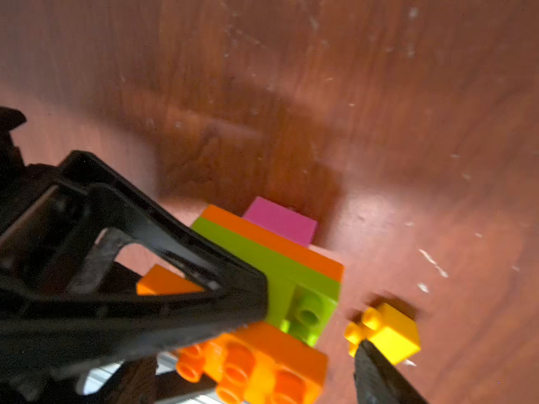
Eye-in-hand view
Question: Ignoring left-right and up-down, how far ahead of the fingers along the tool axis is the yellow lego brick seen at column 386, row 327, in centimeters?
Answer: 3.6 centimeters.

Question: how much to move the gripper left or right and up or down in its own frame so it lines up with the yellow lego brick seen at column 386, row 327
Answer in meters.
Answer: To center the yellow lego brick seen at column 386, row 327 on the tool axis, the gripper moves 0.064 meters right and 0.026 meters down.

